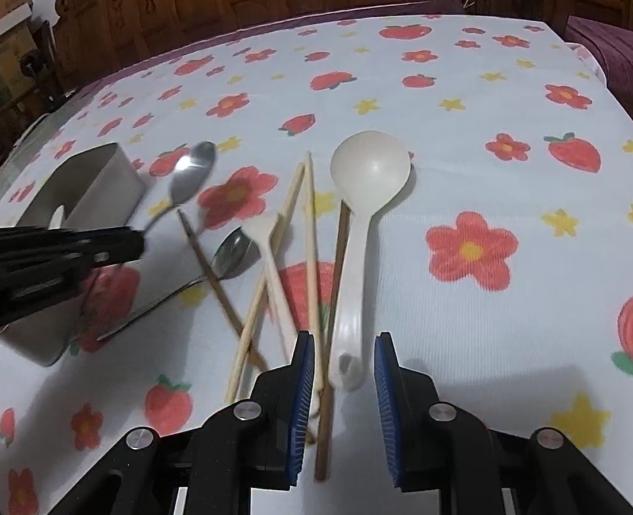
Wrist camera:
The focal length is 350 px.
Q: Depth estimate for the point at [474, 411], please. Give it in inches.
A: 5.5 inches
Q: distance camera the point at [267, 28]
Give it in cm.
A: 100.6 centimeters
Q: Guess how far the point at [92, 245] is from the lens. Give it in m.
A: 0.164 meters
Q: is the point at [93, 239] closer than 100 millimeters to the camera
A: nope
